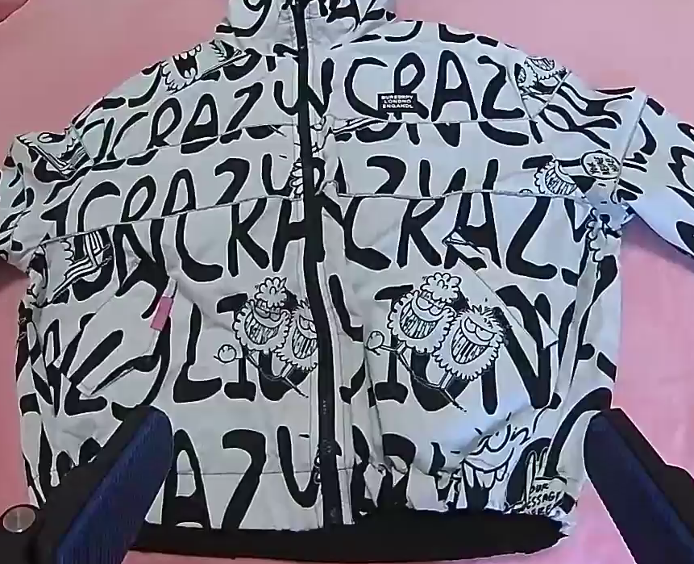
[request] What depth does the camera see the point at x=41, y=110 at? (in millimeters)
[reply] 683
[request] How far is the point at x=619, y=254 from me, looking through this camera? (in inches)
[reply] 17.1
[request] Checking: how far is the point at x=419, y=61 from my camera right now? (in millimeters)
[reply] 586
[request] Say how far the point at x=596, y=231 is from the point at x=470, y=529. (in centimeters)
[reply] 30.4
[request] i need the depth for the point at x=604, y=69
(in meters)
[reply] 0.573
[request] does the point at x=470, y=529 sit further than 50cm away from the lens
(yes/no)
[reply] No.
